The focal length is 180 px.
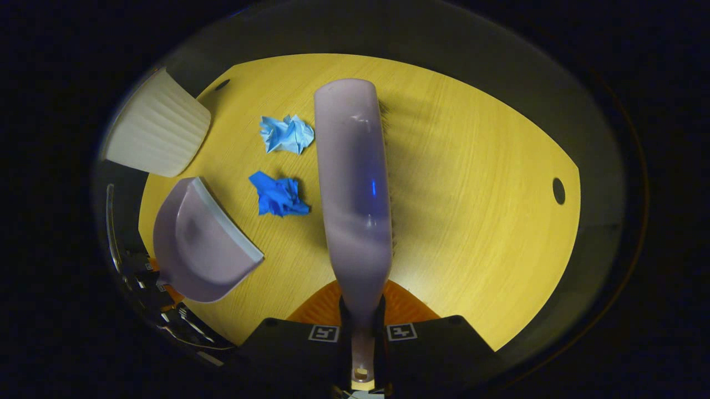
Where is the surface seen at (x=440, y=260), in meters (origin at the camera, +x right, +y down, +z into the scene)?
(0.104, 0.079, 0.193)

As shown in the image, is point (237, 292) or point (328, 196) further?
point (237, 292)

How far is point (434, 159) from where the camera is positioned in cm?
19.8

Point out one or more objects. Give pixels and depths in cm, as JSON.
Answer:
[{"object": "pale blue wad", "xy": [287, 134], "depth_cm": 20.4}, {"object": "broom", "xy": [355, 188], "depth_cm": 9.0}]

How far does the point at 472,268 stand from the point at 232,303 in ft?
1.330

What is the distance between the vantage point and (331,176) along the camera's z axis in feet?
0.302

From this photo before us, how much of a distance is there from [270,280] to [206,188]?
207mm

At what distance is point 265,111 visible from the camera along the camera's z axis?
221mm

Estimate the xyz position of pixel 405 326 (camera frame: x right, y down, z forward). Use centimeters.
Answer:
(2.4, 6.8, 6.5)

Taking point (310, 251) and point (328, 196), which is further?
point (310, 251)

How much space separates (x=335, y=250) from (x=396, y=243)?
11.8cm

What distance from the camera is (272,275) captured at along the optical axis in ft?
0.696

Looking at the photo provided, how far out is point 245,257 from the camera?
0.715 feet

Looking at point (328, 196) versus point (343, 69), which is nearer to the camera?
point (328, 196)

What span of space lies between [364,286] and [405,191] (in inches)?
5.41

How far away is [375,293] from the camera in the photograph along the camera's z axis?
0.097 meters

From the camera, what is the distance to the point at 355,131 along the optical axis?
88 millimetres

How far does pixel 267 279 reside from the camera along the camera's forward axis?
212mm
